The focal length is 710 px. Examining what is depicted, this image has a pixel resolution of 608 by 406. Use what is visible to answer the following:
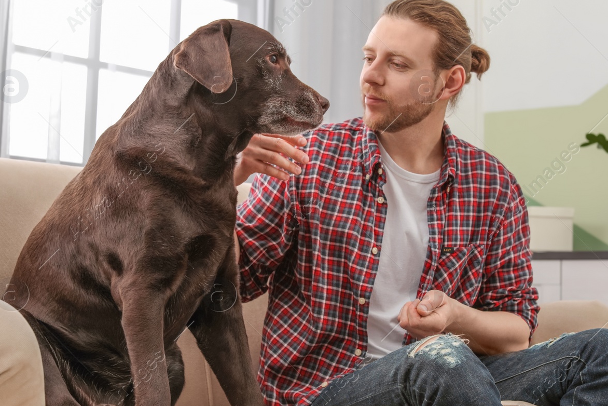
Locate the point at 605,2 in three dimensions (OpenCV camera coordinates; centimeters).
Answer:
(143, -95, 333)

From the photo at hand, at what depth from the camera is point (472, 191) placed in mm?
1624

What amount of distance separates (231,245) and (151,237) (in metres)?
0.17

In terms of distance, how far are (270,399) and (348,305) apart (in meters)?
0.25

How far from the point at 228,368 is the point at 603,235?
257 cm

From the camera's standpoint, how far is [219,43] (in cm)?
116

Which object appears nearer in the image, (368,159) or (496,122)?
(368,159)

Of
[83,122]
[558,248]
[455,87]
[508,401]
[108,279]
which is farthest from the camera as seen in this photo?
[558,248]

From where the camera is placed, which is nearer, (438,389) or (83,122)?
(438,389)

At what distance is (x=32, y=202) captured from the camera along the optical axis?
5.04 ft

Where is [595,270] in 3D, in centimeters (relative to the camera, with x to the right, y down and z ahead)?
(114, 26, 276)

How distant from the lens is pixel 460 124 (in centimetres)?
363

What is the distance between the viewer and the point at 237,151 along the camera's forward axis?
1248 mm

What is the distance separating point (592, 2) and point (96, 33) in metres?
2.32

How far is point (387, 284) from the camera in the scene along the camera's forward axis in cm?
154

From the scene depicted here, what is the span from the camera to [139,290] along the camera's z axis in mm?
1097

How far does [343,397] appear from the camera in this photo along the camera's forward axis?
52.9 inches

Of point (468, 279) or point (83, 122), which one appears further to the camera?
point (83, 122)

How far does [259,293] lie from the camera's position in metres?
1.59

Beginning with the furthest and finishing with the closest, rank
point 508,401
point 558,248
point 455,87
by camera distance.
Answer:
point 558,248, point 455,87, point 508,401

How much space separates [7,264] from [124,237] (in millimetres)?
486

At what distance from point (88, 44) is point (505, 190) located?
1525mm

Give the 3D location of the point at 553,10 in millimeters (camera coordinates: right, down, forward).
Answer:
(1236, -953, 3483)
